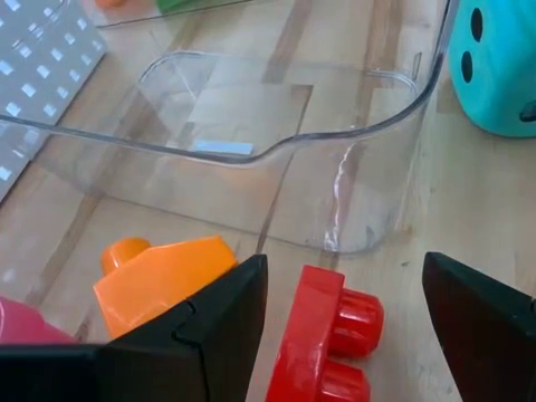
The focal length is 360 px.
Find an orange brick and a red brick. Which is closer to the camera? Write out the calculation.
Orange brick: at (166, 274), depth ≈ 17.0 cm
Red brick: at (328, 334), depth ≈ 14.4 cm
Compare the depths: 14.4 < 17.0
Answer: red brick
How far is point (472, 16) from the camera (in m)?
0.196
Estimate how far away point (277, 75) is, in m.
0.279
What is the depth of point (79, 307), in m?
0.200
